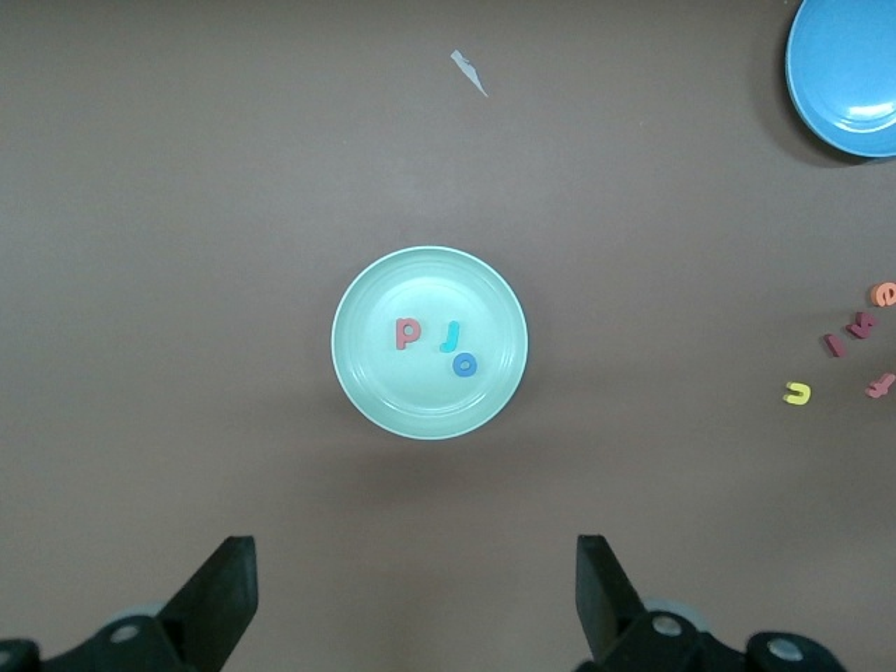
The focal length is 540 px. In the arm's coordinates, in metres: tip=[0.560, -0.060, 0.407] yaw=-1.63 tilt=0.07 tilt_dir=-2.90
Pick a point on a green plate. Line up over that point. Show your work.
Green plate: at (430, 339)
Going straight down, the gripper lands at: (434, 342)
Error right in the image ≈ -0.004 m
Error up in the image ≈ 0.003 m
Image right, in the arm's axes = (cos(yaw), sin(yaw)) = (cos(-1.63), sin(-1.63)) = (-0.059, -0.998)
Image up, in the arm's axes = (-sin(yaw), cos(yaw)) = (0.998, -0.059)
Move = error right × image right + error up × image up = -0.004 × (-0.059, -0.998) + 0.003 × (0.998, -0.059) = (0.003, 0.004) m
Goal = tip + move = (0.560, -0.060) + (0.003, 0.004) = (0.563, -0.056) m
Distance to move = √(0.003² + 0.004²) = 0.005 m
Lined up to begin with (within 0.02 m)? 0.005 < 0.02, so yes
